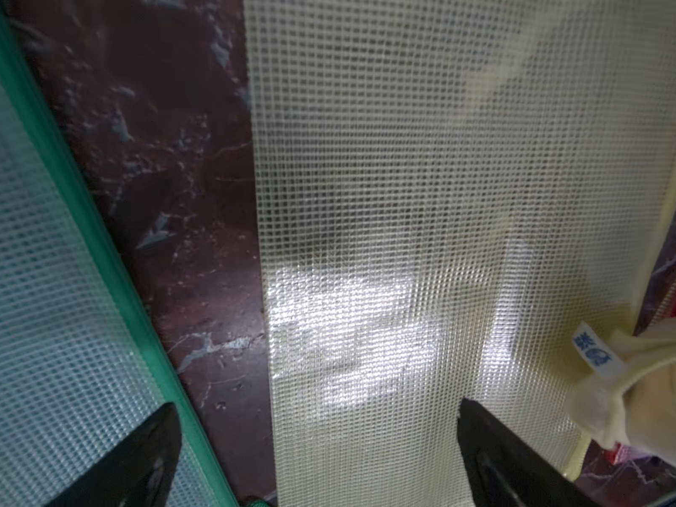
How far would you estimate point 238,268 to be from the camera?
0.393 feet

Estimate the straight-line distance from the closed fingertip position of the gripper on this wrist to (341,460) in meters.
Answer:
0.10

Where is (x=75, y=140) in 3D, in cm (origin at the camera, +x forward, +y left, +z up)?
(9.1, 9.0, 3.6)

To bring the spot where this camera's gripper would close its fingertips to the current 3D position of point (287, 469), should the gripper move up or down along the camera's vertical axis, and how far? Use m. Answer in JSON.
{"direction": "down", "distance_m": 0.065}

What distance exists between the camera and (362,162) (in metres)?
0.12

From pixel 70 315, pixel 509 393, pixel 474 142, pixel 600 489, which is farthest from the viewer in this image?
pixel 600 489

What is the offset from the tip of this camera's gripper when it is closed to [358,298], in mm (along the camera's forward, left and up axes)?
(47, -16, 29)

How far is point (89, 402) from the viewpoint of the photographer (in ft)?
0.38

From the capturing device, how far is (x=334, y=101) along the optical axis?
11.2 centimetres

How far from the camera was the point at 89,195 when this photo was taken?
0.310 feet

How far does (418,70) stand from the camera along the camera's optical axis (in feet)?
0.39

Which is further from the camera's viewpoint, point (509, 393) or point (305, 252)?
point (509, 393)

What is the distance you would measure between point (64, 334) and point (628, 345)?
0.963ft

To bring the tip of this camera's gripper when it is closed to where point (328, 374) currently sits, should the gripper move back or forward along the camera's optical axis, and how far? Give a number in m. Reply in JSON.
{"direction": "forward", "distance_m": 0.055}

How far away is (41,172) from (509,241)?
205 mm

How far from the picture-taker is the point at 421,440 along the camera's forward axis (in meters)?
0.19

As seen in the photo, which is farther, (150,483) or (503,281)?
(503,281)

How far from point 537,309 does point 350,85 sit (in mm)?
166

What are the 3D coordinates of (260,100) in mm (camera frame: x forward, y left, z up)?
(104, 29, 54)

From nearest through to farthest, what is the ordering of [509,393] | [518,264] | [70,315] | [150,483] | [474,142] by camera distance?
[150,483] → [70,315] → [474,142] → [518,264] → [509,393]

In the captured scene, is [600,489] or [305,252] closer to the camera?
[305,252]

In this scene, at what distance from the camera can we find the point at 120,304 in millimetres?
108

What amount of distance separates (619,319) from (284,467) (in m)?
0.24

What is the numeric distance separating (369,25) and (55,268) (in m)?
0.15

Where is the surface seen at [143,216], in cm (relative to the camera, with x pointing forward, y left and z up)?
(10.3, 7.4, 1.3)

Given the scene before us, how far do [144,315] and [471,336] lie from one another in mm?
171

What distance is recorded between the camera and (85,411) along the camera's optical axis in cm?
11.6
